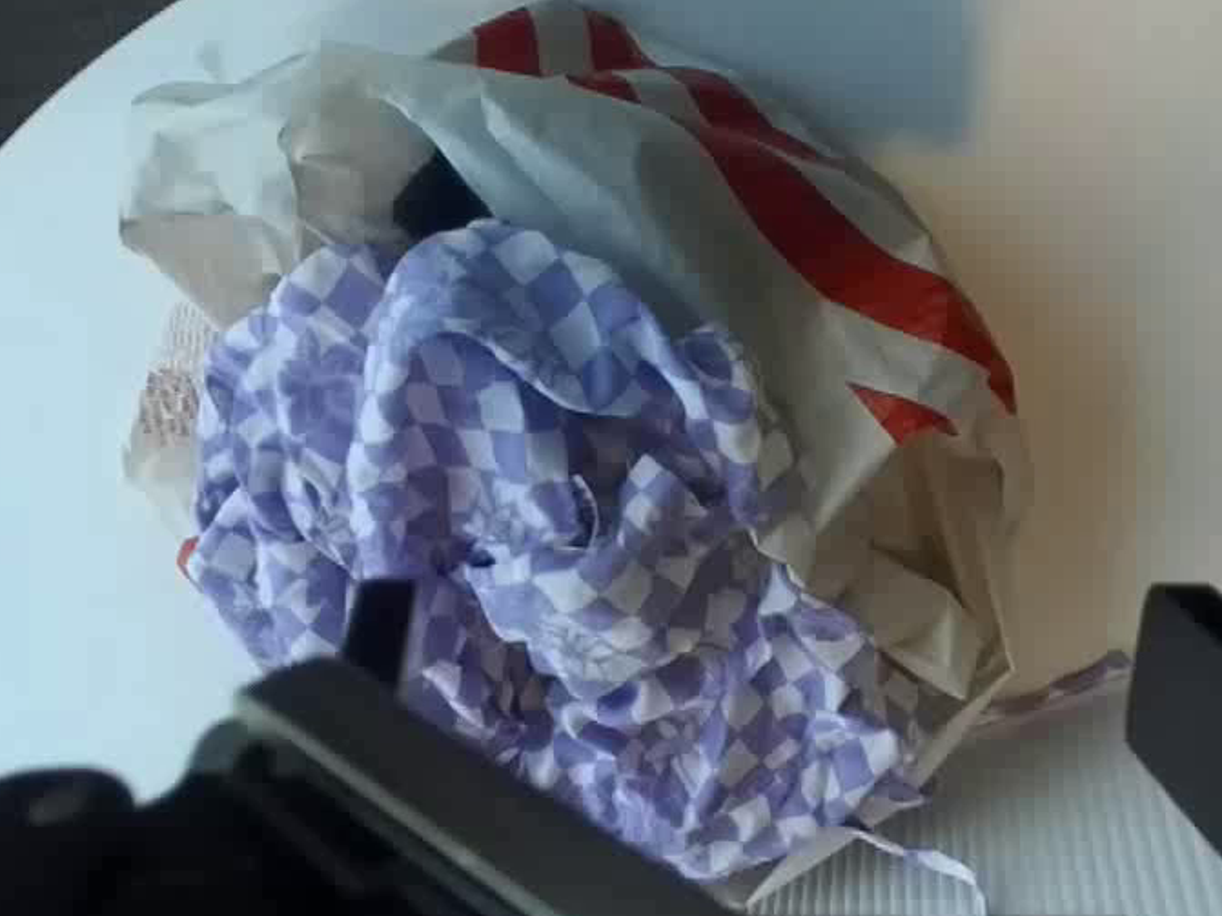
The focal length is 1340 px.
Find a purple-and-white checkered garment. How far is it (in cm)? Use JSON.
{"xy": [472, 439], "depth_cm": 38.5}
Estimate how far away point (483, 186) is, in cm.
38.5
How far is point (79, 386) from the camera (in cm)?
59.5
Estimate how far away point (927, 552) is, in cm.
43.8
